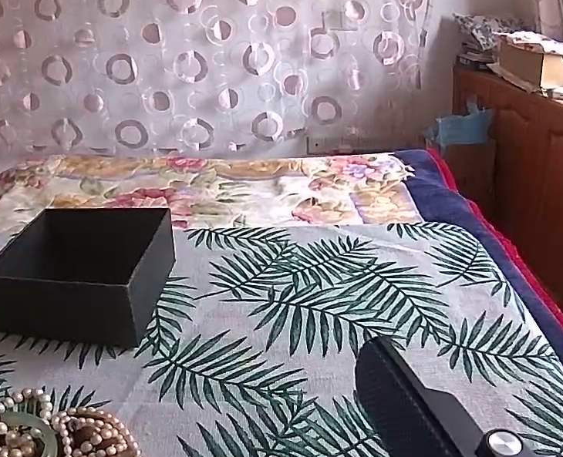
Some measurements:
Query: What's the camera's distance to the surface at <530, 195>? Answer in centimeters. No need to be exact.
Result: 163cm
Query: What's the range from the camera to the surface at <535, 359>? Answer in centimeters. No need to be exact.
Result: 31cm
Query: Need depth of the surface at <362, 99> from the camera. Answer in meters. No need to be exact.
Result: 2.19m
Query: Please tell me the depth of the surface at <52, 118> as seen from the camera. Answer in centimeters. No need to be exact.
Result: 210cm
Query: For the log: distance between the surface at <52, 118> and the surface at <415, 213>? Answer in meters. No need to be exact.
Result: 1.79m
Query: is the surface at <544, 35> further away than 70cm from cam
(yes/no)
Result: yes
